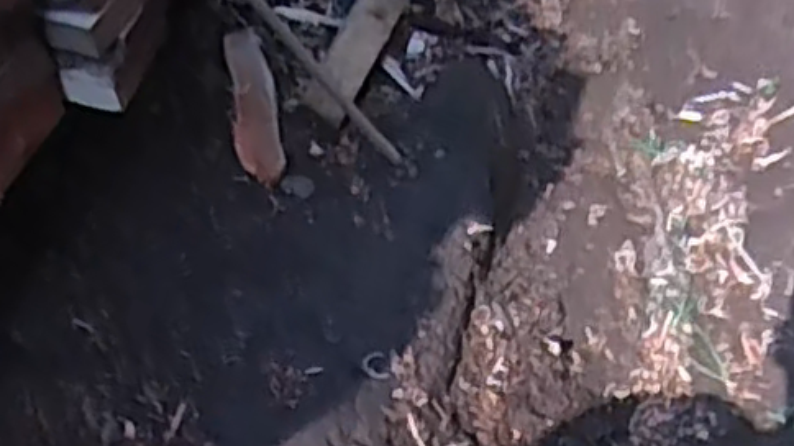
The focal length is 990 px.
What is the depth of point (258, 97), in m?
1.191
